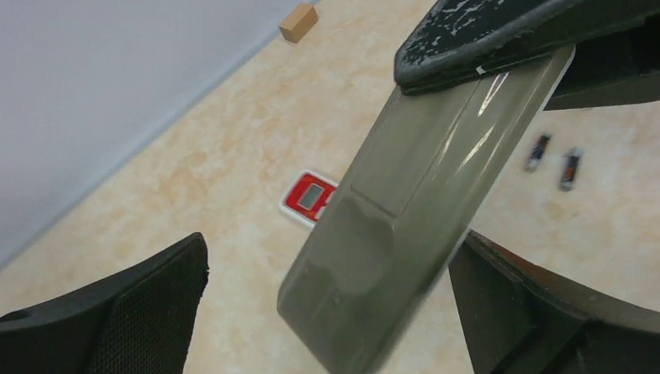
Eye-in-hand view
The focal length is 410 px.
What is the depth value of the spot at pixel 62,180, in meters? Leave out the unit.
0.535

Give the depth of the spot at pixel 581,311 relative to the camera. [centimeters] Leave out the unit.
7.8

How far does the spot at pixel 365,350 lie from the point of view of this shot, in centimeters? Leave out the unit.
12.0

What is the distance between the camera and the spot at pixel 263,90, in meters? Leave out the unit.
0.540

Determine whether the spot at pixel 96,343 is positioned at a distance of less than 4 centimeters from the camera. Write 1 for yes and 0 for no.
0

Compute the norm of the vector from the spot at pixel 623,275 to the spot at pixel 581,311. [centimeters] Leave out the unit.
30.8

